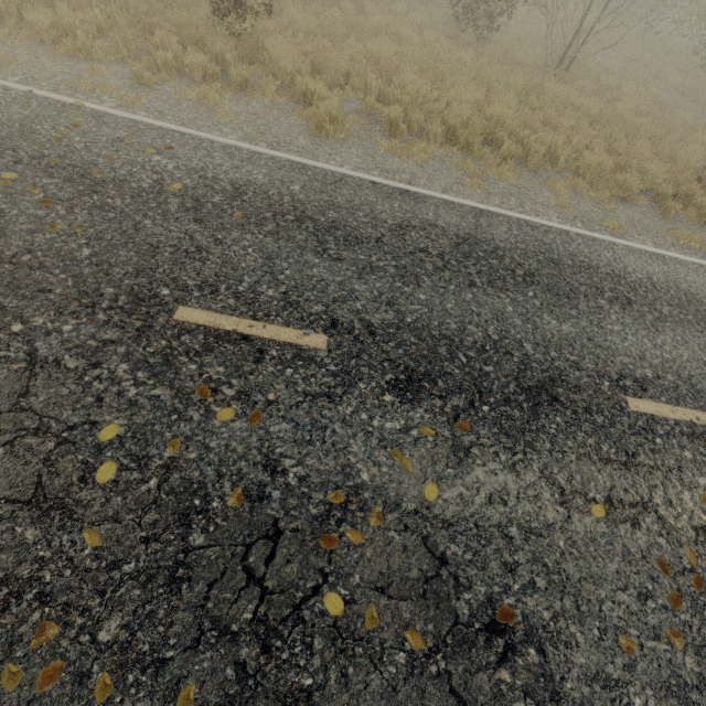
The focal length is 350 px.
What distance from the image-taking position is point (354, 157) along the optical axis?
646 cm

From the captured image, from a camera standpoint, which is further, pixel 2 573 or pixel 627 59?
pixel 627 59

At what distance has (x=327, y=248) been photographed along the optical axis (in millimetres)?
4480

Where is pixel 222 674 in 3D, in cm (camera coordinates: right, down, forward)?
(-80, 197, 216)

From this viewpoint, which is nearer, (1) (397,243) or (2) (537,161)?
(1) (397,243)

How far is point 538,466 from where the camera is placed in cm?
334

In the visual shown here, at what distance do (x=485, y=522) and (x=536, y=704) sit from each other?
3.68ft

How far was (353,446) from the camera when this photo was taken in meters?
3.08

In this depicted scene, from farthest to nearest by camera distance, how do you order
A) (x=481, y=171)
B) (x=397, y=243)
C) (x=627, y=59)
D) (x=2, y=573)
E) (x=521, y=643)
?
1. (x=627, y=59)
2. (x=481, y=171)
3. (x=397, y=243)
4. (x=521, y=643)
5. (x=2, y=573)

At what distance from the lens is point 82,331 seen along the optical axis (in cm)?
316

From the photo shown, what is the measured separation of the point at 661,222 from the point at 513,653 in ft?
29.2

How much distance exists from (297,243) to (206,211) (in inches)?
47.5

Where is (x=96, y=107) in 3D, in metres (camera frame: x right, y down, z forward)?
(-3.93, -3.76, 5.40)

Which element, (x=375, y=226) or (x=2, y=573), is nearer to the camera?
(x=2, y=573)

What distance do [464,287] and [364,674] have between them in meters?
3.99

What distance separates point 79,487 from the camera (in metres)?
2.52

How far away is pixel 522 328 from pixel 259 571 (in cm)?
381

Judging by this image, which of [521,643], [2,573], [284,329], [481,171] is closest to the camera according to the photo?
[2,573]

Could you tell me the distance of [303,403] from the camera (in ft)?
10.5

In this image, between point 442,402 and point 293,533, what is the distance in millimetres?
1817

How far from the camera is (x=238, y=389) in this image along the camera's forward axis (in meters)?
3.16

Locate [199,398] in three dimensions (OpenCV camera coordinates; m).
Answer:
(-1.33, 0.39, 3.04)

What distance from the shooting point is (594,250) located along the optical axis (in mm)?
5922
